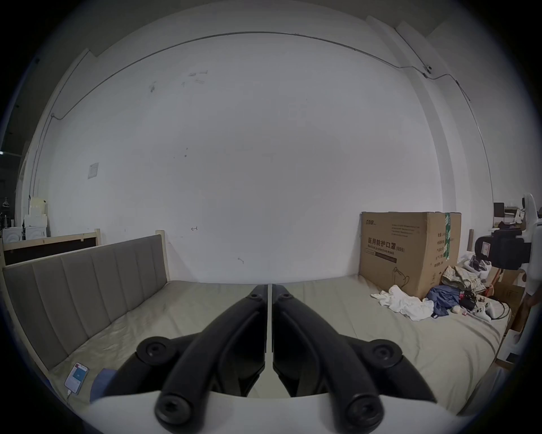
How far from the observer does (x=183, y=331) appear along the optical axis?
495 mm

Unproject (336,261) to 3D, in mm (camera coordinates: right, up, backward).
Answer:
(498, -333, -1141)

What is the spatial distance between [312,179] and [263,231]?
1.676ft

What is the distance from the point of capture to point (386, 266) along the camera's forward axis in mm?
826

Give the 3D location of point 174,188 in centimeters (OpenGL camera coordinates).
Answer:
(-72.2, 21.6, -105.3)

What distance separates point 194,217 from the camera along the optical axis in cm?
107.1

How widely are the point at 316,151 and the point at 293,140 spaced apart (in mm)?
189

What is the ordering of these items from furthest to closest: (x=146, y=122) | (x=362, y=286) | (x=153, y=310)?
(x=146, y=122) → (x=362, y=286) → (x=153, y=310)

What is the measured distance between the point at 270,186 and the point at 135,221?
1.153 meters

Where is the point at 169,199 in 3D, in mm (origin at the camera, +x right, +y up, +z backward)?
(-762, 134, -1052)

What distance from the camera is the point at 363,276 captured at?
1.073 metres

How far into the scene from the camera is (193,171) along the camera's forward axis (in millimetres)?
1062

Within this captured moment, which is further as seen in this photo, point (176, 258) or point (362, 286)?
point (176, 258)

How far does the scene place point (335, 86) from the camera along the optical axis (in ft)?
3.630

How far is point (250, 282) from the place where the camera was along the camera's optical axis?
3.611 feet

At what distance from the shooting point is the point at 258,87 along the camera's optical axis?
3.524 feet

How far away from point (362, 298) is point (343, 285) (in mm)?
216

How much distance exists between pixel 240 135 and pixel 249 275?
102.0cm

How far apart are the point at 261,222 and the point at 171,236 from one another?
2.272 ft

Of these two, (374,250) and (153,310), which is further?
(374,250)

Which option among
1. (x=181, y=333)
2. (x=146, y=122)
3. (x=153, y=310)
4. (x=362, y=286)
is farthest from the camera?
(x=146, y=122)

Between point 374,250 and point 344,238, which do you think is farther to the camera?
point 344,238

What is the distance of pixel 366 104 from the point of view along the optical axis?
1.119m
